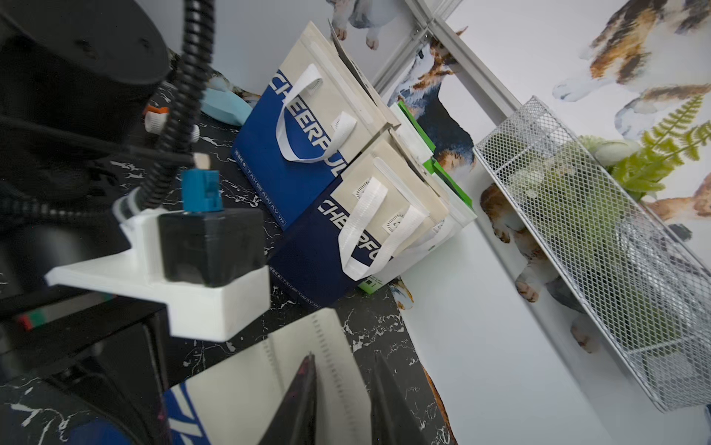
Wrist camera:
**Question:** If you measured straight from the point at (120, 101) to the point at (180, 76) with a ruler, what would you get?
(a) 3.6 cm (b) 11.3 cm (c) 6.3 cm (d) 20.2 cm
**Answer:** (a)

**Question:** Depth of the point at (546, 297) from the viewer?
(a) 44.2 cm (b) 12.9 cm (c) 19.4 cm (d) 29.3 cm
**Answer:** (a)

**Question:** I need the depth offset of the point at (616, 197) relative to the point at (120, 101), please.
(a) 20.4 cm (b) 10.8 cm
**Answer:** (a)

**Question:** is the point at (398, 181) more distant from the lens than the point at (571, 80)
(a) Yes (b) No
**Answer:** (b)

**Question:** What is the Euclidean distance between the point at (624, 200) and the point at (398, 181)?
(a) 105.0 cm (b) 54.1 cm (c) 14.4 cm (d) 27.9 cm
**Answer:** (d)

**Question:** Report the depth value at the point at (624, 200).
(a) 21.3 cm (b) 60.2 cm (c) 30.1 cm (d) 42.6 cm
**Answer:** (c)

**Question:** The point at (180, 76) is how far from the camera?
(a) 4.3 cm (b) 3.0 cm (c) 8.9 cm (d) 6.2 cm
**Answer:** (c)

